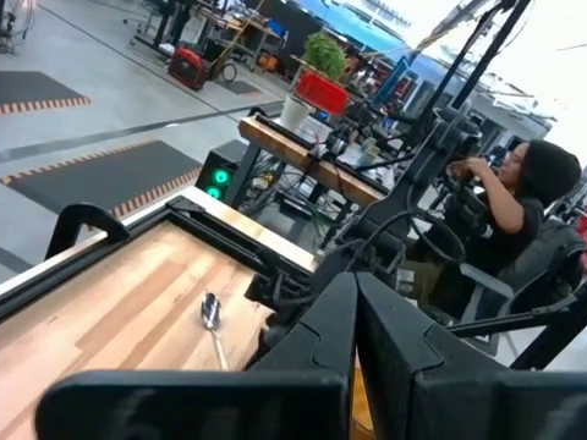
what depth is the spoon at (212, 320) at
Give it in feet. Leave out the unit.
=> 1.9
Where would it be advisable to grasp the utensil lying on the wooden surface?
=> By its slender handle.
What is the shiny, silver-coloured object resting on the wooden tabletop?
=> It is a metal spoon.
closer to camera: the surface at (36, 59) or the surface at (510, 104)?
=> surface at (36, 59)
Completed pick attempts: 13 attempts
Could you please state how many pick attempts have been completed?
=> A total of 13 pick attempts have been completed.
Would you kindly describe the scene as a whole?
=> The photograph shows a tilted view of an indoor workshop or laboratory, with a black-framed wooden work surface and dark robotic equipment in the foreground. A person with a dark head covering sits at the right, while a green plant, workbenches and assorted equipment are visible in the background. Dark mats with striped edges lie on the grey floor.
Which one is deeper in the image, the surface at (470, 348) or the surface at (442, 48)?
=> surface at (442, 48)
Depth of the surface at (198, 136) from the viewer? Give it in feet. Leave out the unit.
=> 13.0
